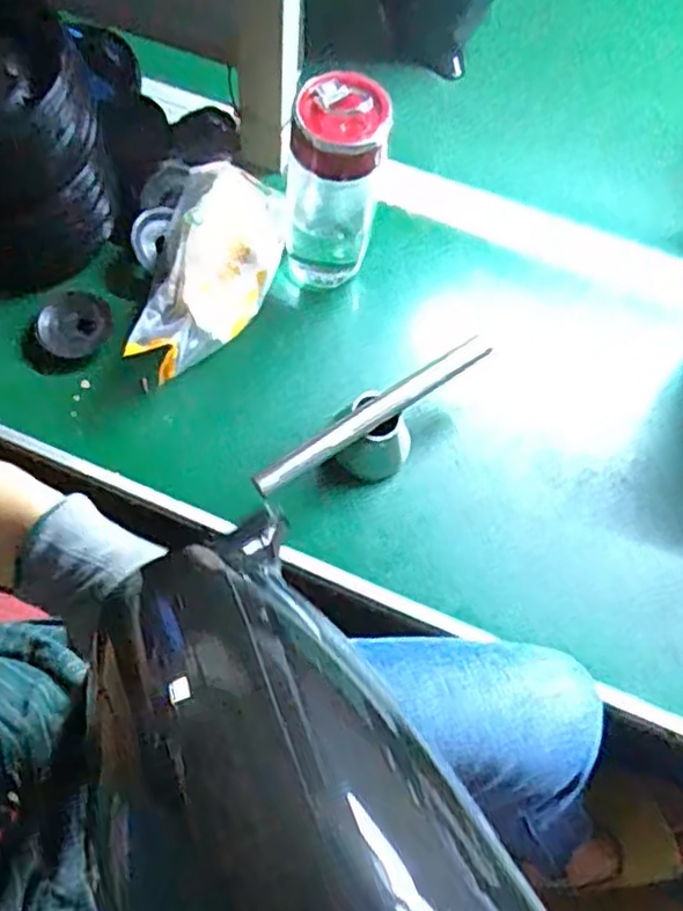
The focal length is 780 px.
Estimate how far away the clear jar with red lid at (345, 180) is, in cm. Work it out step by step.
Opposite edges: (349, 71), (317, 290)
Actual size ≈ 16.6 cm
Size in the image = √((349 − 317)² + (290 − 71)²) = 221 px
Depth = focal length × actual size ÷ size in the image = 780 × 16.6 ÷ 221 = 58.6 cm
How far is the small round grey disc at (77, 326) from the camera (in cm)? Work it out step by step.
Opposite edges: (32, 326), (112, 326)
Actual size ≈ 6.5 cm
Size in the image = 112 − 32 = 80 px
Depth = focal length × actual size ÷ size in the image = 780 × 6.5 ÷ 80 = 63.4 cm
